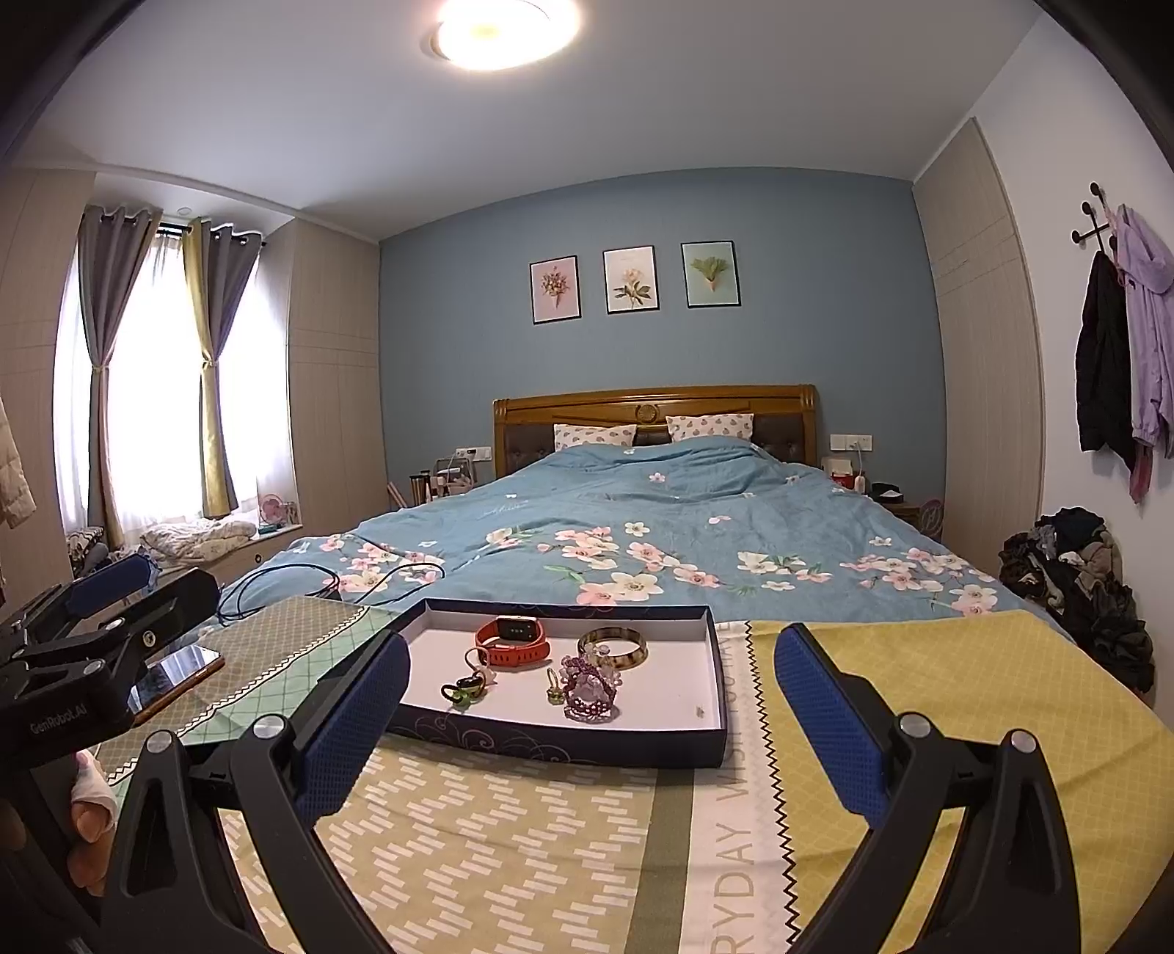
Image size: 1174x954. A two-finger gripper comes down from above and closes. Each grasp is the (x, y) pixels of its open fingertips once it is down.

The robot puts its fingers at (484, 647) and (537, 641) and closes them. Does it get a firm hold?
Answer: No

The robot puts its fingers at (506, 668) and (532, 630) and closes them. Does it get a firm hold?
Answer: Yes

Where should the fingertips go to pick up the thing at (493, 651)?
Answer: [[466, 652], [555, 641]]

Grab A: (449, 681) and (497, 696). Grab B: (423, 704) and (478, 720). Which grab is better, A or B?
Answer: A

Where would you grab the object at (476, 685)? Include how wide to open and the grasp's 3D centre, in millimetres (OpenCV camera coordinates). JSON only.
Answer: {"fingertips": [[447, 681], [501, 692]], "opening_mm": 53, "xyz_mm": [-95, 146, 340]}

